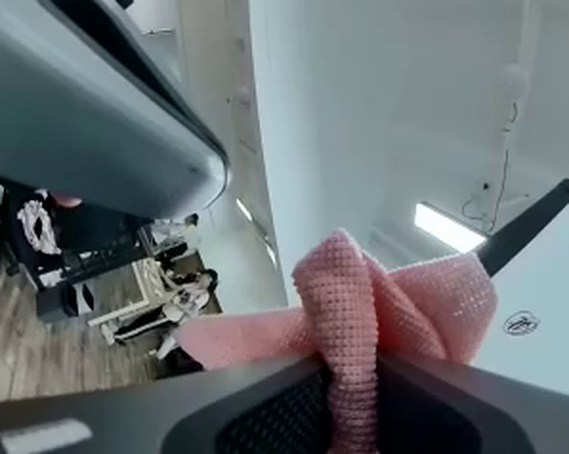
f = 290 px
Query: Which is the far one, the surface at (422, 71) or the pink cloth at (382, 306)?
A. the pink cloth at (382, 306)
B. the surface at (422, 71)
Result: B
Query: Distance of the surface at (424, 54) from the lens?
A. 10.6 ft
B. 4.7 ft
C. 7.1 ft
D. 3.2 ft
Result: C
Query: Which one is closer to the lens, the surface at (373, 119) or the surface at (405, 199), in this image?
A. the surface at (373, 119)
B. the surface at (405, 199)
Result: A
